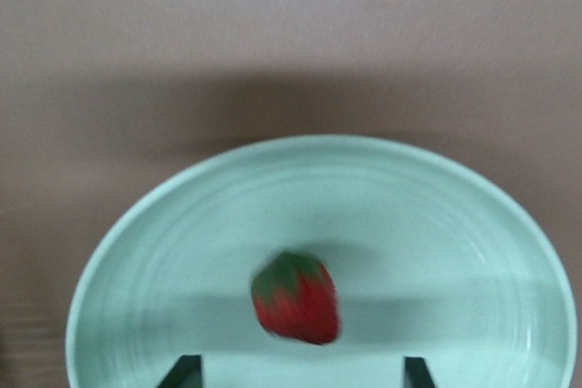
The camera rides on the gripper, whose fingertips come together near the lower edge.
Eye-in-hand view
**Question:** Determine if the plate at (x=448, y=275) is positioned left of the end effector. True or false?
**Answer:** false

**Question:** Looking at this frame, how far are the fingertips from the strawberry, in centimeters?
**Answer:** 3.0 centimeters

**Question:** How far must you still advance to be level with the plate, in centimeters?
**Answer:** 2.6 centimeters

